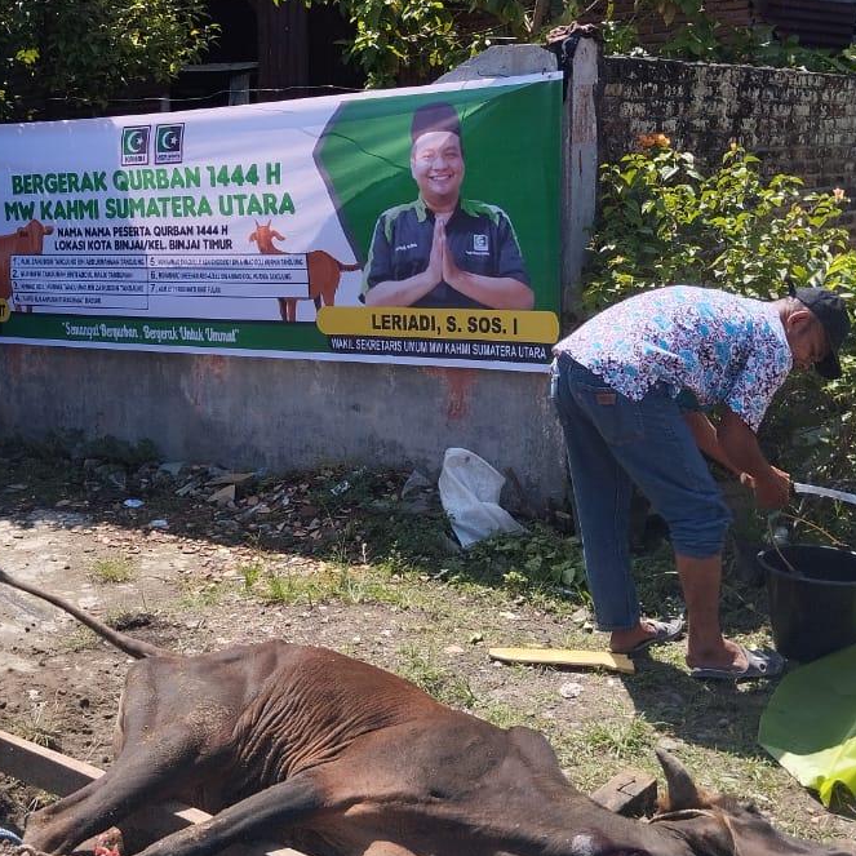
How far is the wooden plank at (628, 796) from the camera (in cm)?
358.2
